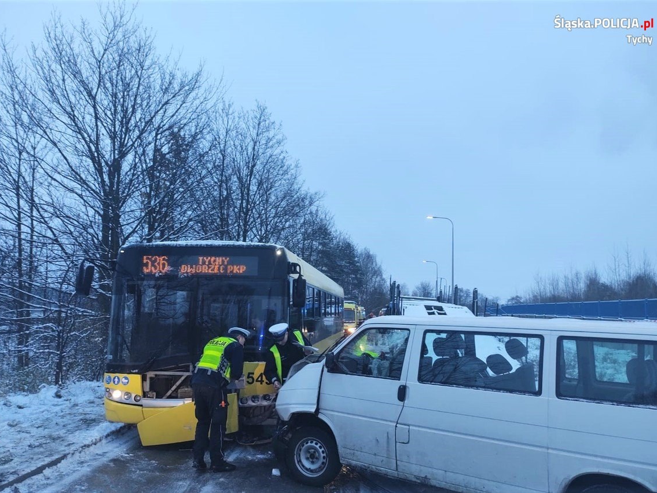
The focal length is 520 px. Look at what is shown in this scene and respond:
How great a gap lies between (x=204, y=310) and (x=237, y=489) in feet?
9.92

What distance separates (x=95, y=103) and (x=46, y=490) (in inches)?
539

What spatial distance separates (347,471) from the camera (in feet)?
22.4

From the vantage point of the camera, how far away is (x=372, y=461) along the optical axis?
18.5 feet

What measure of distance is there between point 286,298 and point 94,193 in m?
10.2

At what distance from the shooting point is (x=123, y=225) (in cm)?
1625

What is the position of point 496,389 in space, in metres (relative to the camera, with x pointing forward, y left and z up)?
(5.04, -1.62, -1.38)

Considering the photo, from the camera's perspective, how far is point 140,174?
1660 cm

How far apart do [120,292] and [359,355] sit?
14.3ft

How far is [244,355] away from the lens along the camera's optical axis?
785 centimetres

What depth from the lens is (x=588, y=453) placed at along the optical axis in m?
4.41

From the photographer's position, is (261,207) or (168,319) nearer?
(168,319)

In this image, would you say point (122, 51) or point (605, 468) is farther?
point (122, 51)

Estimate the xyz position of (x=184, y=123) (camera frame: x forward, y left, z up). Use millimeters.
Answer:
(17994, 4996, 4266)

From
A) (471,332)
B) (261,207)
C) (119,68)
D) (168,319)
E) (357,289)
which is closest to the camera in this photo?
(471,332)

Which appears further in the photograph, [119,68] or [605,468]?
[119,68]

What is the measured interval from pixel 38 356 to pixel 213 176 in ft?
32.9

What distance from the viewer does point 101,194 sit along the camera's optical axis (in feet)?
52.1

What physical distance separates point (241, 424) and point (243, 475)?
41.5 inches

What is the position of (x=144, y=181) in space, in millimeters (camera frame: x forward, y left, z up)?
(16699, 5951, 2112)

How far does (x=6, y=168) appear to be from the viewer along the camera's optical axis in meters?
15.0

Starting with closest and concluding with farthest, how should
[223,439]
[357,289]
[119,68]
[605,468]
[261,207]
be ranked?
[605,468] < [223,439] < [119,68] < [261,207] < [357,289]

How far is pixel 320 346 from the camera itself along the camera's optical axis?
14529 mm
